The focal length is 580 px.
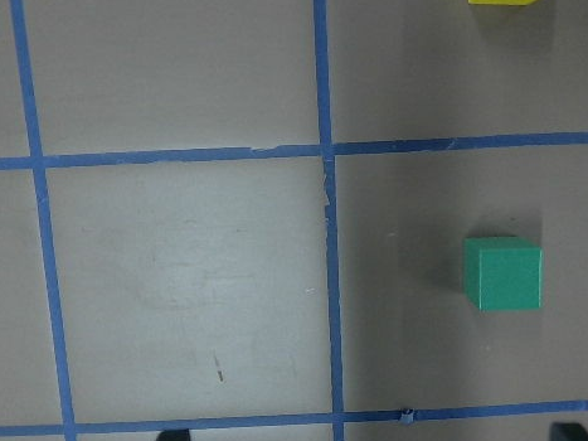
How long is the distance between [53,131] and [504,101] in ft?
1.208

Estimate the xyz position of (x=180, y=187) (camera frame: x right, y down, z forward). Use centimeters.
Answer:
(-9.4, -2.8, 49.1)

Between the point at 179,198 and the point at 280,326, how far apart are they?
139 mm

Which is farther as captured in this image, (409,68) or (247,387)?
(247,387)

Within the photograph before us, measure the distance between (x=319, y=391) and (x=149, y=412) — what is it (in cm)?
15.3

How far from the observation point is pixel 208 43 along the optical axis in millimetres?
471

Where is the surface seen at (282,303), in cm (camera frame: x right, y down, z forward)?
(-1.0, 7.1, 50.3)

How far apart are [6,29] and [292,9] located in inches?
8.94

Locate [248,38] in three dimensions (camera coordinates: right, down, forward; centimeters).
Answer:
(-3.6, -14.5, 46.9)

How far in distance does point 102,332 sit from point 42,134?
17.4 centimetres

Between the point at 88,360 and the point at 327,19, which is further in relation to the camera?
the point at 88,360

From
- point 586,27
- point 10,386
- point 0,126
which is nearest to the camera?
point 586,27

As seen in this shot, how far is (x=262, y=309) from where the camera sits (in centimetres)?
50.5

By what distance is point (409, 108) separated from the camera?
473mm

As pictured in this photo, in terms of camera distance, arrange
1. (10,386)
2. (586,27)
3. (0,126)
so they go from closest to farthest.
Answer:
(586,27)
(0,126)
(10,386)

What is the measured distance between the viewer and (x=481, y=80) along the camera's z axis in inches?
18.41

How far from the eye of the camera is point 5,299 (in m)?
0.512

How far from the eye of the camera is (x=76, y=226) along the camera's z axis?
1.637 ft

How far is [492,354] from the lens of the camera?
50.4cm

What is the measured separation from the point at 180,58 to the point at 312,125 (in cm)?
11.8

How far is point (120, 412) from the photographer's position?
52.5 cm

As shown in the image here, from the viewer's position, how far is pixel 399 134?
0.477 metres

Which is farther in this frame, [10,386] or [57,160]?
[10,386]
